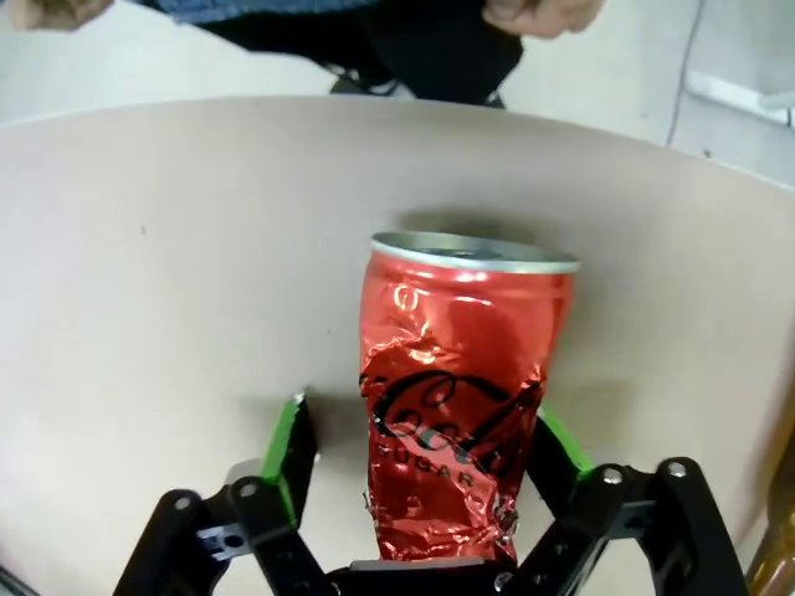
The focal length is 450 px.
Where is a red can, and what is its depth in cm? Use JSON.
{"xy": [465, 313], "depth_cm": 8.9}
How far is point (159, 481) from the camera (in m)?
0.17
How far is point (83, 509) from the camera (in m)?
0.19
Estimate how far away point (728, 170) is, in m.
0.12
